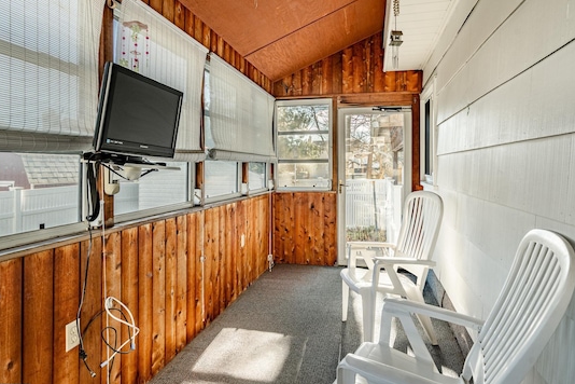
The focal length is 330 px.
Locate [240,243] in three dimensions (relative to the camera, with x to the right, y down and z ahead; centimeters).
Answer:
(-47, 51, 336)

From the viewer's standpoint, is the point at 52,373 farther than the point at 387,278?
No

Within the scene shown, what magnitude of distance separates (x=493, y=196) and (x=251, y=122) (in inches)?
96.9

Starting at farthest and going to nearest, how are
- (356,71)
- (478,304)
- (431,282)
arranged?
(356,71) → (431,282) → (478,304)

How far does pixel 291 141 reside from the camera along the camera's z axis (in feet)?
14.4

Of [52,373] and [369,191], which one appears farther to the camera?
[369,191]

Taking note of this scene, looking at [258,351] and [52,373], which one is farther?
[258,351]

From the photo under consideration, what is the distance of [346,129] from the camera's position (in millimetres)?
4215

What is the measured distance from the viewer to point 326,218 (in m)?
4.30

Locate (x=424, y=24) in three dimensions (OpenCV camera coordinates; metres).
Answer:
(1.14, -1.39, 2.62)

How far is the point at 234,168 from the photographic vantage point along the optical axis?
11.3ft

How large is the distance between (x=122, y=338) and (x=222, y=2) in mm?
2290

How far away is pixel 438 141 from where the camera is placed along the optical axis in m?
2.87

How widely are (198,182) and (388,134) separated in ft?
8.42

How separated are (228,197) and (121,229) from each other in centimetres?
147

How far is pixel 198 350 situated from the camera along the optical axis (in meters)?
2.35

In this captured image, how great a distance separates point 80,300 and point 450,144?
249cm

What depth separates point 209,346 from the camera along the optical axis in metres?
2.38

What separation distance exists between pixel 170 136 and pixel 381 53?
3.16m

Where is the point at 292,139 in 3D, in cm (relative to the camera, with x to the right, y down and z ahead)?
(7, -70, 437)

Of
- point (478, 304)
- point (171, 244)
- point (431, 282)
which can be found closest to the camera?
point (478, 304)

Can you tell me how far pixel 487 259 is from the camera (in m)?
1.66

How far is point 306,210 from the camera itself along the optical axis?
434cm
